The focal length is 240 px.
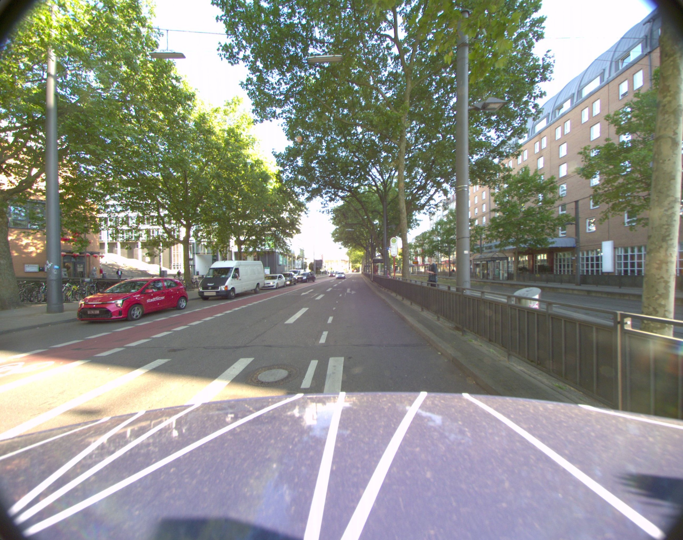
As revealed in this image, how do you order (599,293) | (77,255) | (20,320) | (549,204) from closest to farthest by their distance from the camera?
(20,320), (77,255), (599,293), (549,204)

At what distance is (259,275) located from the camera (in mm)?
18958

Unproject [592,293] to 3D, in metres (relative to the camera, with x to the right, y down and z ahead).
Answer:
(13.99, 1.15, 13.45)

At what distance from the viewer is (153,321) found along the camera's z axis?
885 cm

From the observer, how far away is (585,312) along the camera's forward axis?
911cm

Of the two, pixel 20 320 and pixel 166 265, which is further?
pixel 166 265

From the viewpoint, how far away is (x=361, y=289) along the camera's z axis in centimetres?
2083

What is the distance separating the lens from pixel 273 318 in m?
8.63

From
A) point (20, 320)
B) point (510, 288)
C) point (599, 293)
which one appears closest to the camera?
point (20, 320)

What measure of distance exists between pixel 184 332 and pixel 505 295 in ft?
55.8

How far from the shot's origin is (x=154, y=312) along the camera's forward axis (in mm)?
9254

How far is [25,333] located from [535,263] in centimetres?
5155

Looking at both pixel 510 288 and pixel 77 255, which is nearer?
pixel 77 255

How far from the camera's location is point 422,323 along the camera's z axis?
263 inches

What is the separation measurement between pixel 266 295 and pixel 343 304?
8504 mm

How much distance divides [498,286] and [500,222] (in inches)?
255

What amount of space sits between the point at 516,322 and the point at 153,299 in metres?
11.3

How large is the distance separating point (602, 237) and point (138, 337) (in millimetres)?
42266

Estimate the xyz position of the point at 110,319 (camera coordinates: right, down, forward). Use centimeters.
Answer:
(-750, 150, 776)

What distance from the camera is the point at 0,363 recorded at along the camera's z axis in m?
4.92

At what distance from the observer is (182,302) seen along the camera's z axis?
10.8m

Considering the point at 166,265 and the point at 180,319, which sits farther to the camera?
the point at 166,265

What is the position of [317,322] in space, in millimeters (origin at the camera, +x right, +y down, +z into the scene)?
(-852, 1640, 7979)
